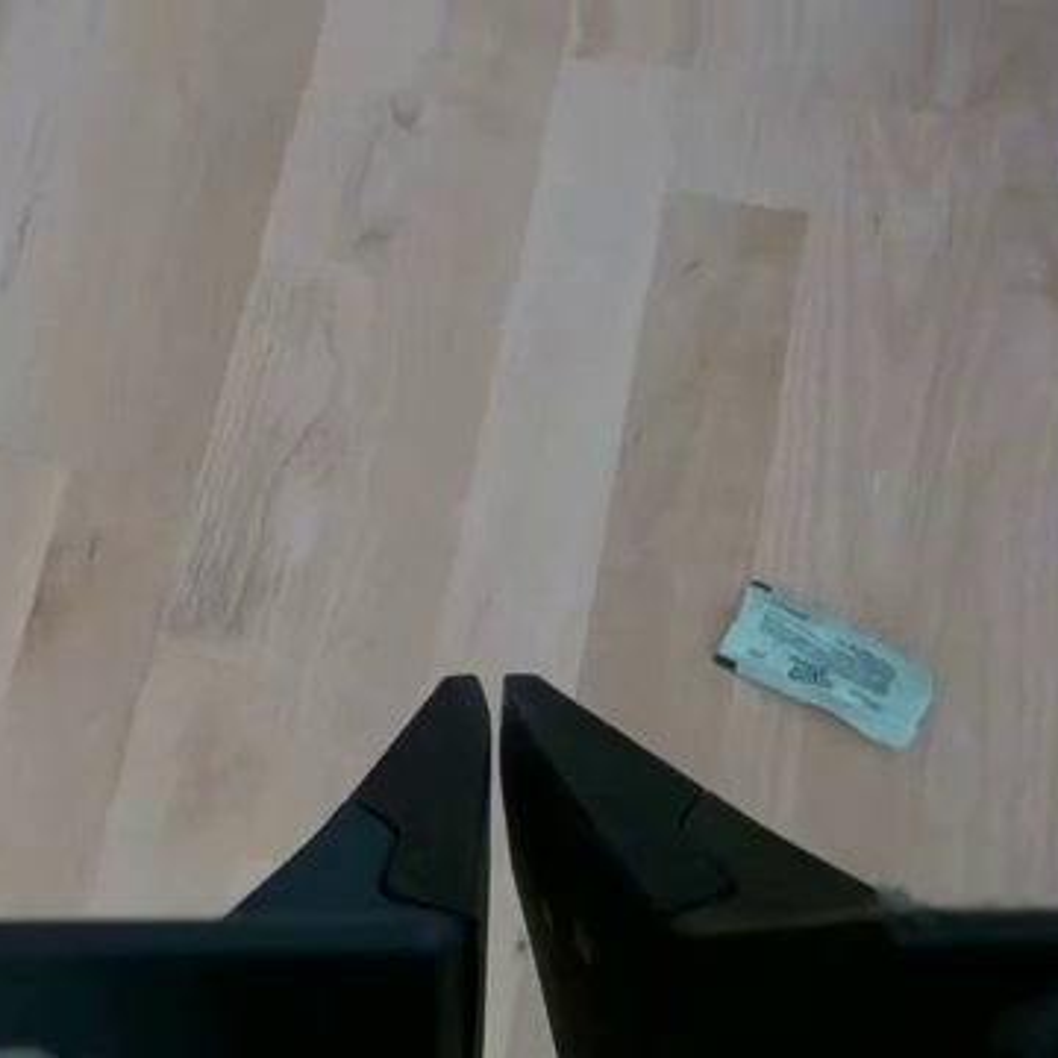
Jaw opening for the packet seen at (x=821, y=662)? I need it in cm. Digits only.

2.7

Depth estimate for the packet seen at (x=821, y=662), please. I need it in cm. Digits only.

28.7

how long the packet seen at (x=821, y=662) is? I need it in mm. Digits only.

62

